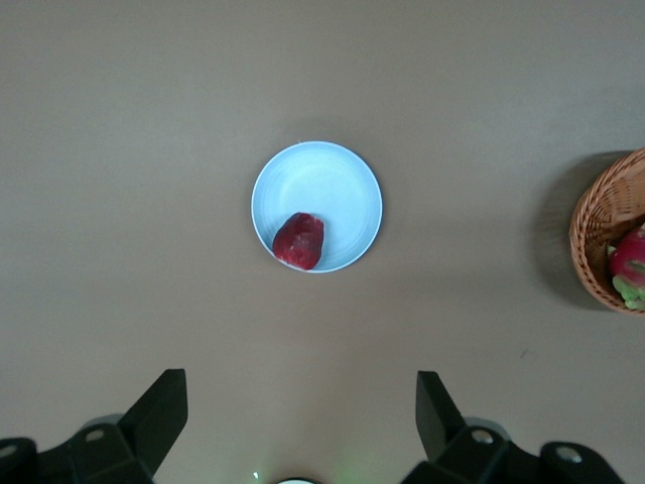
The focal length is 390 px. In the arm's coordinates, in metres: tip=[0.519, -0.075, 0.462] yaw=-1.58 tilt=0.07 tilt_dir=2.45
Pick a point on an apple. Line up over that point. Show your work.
Apple: pixel (299, 241)
Going straight down, the gripper lands at: (332, 244)
Gap right in the image: about -0.044 m
Gap up in the image: about 0.014 m
Image right, in the arm's axes = (cos(yaw), sin(yaw)) = (cos(-1.58), sin(-1.58)) = (-0.009, -1.000)
Image up, in the arm's axes = (-sin(yaw), cos(yaw)) = (1.000, -0.009)
Move = gap right * image right + gap up * image up = -0.044 * (-0.009, -1.000) + 0.014 * (1.000, -0.009) = (0.014, 0.044) m
New position = tip + move = (0.519, -0.075) + (0.014, 0.044) = (0.533, -0.031) m
Length of the move = sqrt(0.014^2 + 0.044^2) = 0.046 m
Lined up to begin with (within 0.02 m)? 0.046 >= 0.02, so no
